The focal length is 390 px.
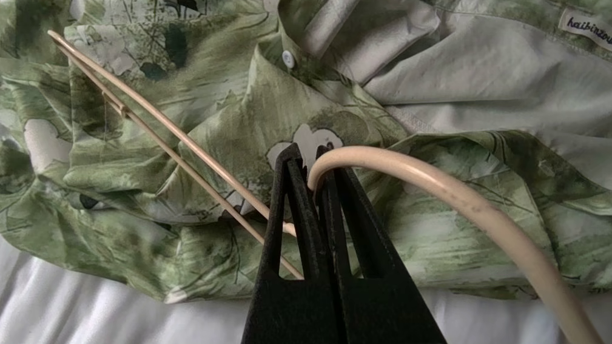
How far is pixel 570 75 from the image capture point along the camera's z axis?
0.891 ft

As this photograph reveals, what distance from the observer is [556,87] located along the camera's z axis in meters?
0.272

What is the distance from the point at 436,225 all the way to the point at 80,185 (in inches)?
9.98

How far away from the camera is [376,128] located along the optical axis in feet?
0.866

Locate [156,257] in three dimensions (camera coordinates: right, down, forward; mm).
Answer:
(-118, 67, 299)

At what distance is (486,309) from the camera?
0.309 meters

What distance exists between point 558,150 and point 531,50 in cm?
7.1

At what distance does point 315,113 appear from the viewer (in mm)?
261

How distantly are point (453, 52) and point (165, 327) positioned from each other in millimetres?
308

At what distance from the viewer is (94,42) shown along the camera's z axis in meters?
0.282

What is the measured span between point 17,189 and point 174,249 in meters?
0.132

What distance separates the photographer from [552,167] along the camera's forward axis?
272 millimetres

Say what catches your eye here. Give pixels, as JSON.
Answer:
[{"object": "hanger", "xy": [438, 187]}]

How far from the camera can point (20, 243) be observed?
0.284 meters

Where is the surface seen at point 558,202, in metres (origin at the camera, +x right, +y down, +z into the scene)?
(0.171, 0.021, 0.274)
